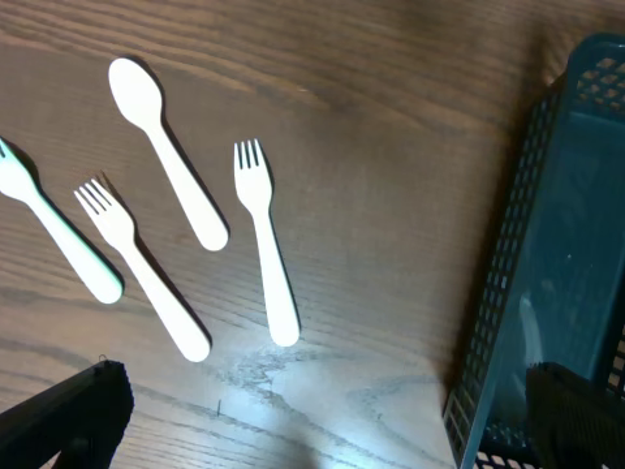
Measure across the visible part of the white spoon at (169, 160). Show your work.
True size ≈ 16.2 cm
Edges: (119, 59), (215, 251)
Size in pixels = √((215 − 119)² + (251 − 59)²) = 215 px
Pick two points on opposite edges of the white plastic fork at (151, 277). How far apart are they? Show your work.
True size ≈ 16.4 cm
Edges: (87, 183), (205, 356)
Size in pixels = √((205 − 87)² + (356 − 183)²) = 209 px
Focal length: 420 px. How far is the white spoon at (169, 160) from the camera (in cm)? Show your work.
Depth = focal length × true size / size in pixels = 420 × 16.2 / 215 = 31.6 cm
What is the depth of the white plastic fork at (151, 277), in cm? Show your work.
Depth = focal length × true size / size in pixels = 420 × 16.4 / 209 = 33.0 cm
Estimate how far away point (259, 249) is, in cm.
32.6
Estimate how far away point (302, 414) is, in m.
0.332
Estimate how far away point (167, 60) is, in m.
0.326
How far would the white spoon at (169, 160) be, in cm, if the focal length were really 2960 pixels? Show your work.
Depth = focal length × true size / size in pixels = 2960 × 16.2 / 215 = 223.0 cm
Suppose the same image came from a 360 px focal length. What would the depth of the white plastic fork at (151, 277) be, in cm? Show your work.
Depth = focal length × true size / size in pixels = 360 × 16.4 / 209 = 28.2 cm
